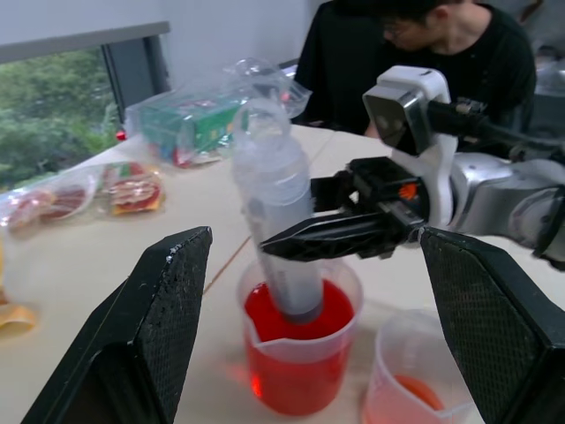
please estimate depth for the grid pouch I can't find the grid pouch in this picture.
